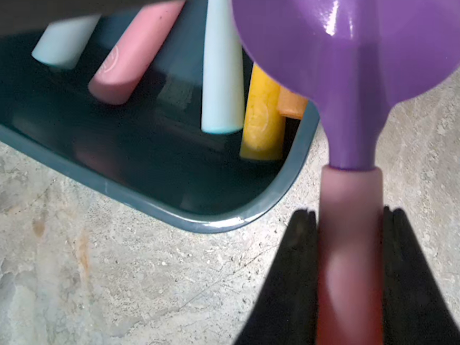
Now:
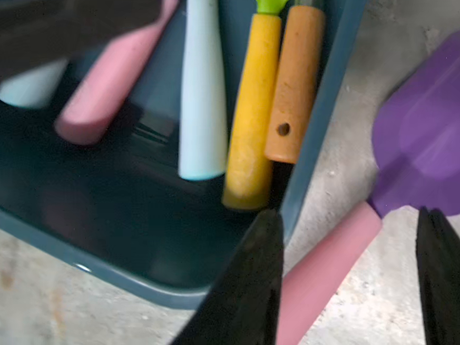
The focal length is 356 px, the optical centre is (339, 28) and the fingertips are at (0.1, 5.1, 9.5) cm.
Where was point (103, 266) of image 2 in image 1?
[135, 198]
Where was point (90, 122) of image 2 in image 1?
[120, 83]
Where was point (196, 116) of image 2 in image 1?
[217, 75]
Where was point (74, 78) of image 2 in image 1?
[102, 45]
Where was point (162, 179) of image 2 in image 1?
[185, 136]
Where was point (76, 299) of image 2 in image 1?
[101, 246]
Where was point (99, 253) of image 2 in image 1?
[131, 187]
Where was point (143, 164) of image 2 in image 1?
[167, 123]
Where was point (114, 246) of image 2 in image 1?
[145, 184]
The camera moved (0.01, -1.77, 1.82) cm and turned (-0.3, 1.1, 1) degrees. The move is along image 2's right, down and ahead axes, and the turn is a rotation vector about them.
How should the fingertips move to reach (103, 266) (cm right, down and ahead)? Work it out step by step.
In image 1: (135, 198)
Lens distortion: small
Without the rotation = (135, 198) rotated by (0.3, -1.1, -1) degrees = (129, 201)
Shift in y = 201 − 266 = -65 px
Pixels from centre = 201 − 28 = 173 px
Depth = (focal length × move down − pixels from centre × move ahead) ÷ shift = (356 × (-1.77) − 173 × 1.82) ÷ (-65) = (-630.12 − 314.86) ÷ (-65) = -944.98 ÷ (-65) = 14.5 cm
Right of the camera ≈ -9.7 cm
Down from the camera ≈ 9.1 cm
Offset = (right, down, depth) − fingertips = (-9.7, 9.1, 14.5) − (0.1, 5.1, 9.5) = (-9.8, 4.0, 5.0) cm
Between the fingers? no
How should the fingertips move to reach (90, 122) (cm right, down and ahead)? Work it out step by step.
In image 1: (120, 83)
Lens distortion: small
Without the rotation = (120, 83) rotated by (0.3, -1.1, -1) degrees = (112, 86)
Shift in y = 86 − 122 = -36 px
Pixels from centre = 86 − 28 = 58 px
Depth = (focal length × move down − pixels from centre × move ahead) ÷ shift = (356 × (-1.77) − 58 × 1.82) ÷ (-36) = (-630.12 − 105.56) ÷ (-36) = -735.68 ÷ (-36) = 20.4 cm
Right of the camera ≈ -14.3 cm
Down from the camera ≈ 5.1 cm
Offset = (right, down, depth) − fingertips = (-14.3, 5.1, 20.4) − (0.1, 5.1, 9.5) = (-14.4, 0.0, 10.9) cm
Between the fingers? no
